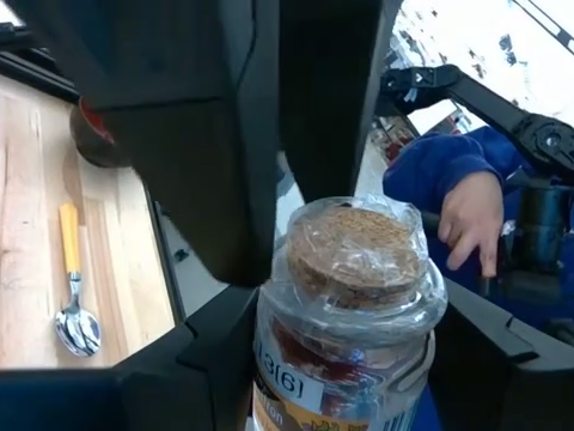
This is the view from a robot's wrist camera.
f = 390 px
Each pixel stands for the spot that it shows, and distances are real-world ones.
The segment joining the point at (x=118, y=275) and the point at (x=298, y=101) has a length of 43 cm.
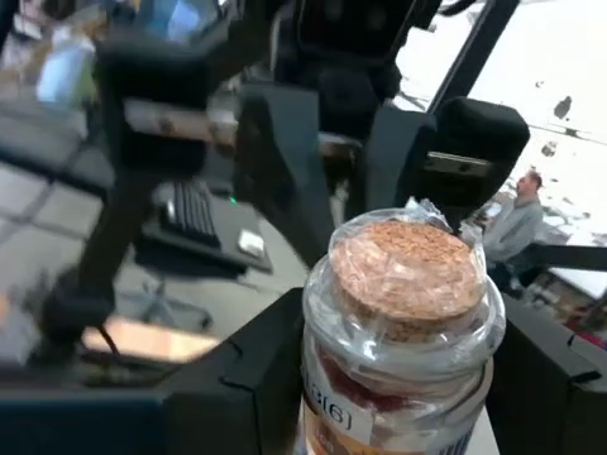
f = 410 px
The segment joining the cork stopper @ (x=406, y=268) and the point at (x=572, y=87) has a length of 420 cm.
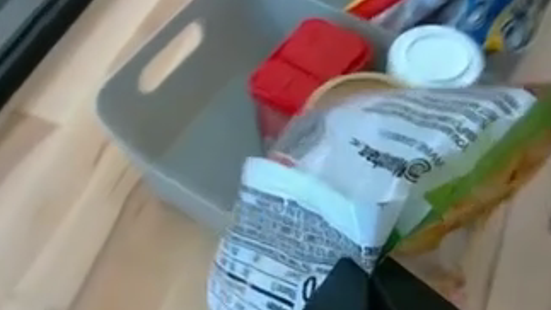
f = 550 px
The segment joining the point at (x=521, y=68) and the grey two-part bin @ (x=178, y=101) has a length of 25 cm.
